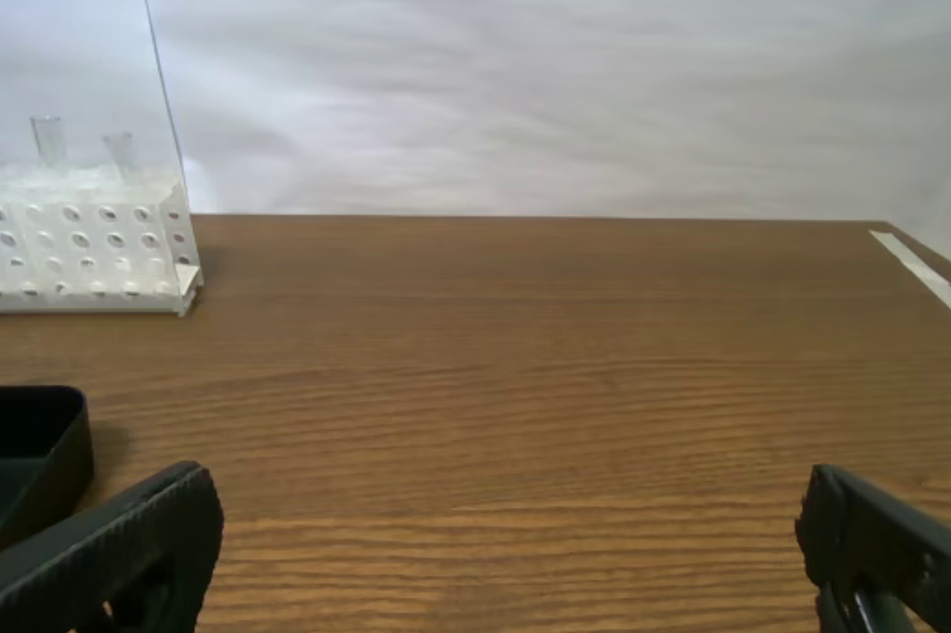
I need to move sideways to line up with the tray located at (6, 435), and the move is 27 centimeters to the left.
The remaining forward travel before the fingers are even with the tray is 14 centimeters.
